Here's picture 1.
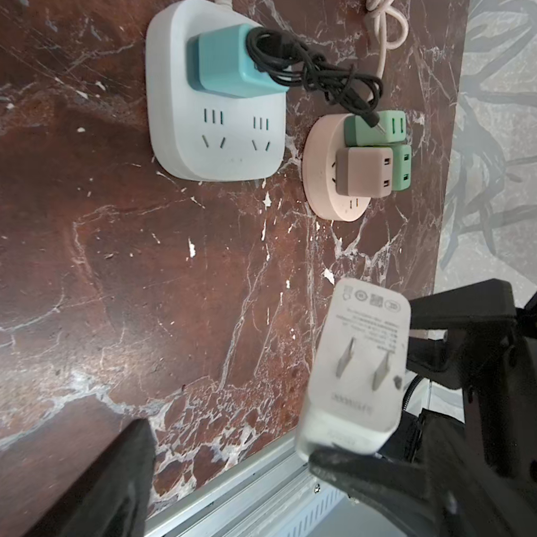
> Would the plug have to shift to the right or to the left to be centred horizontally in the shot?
left
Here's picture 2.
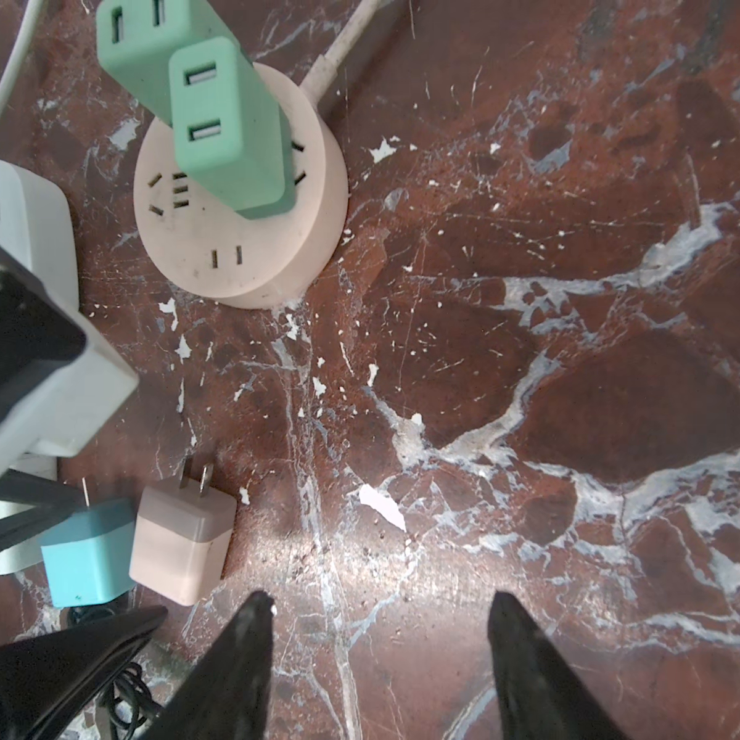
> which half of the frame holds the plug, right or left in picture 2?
left
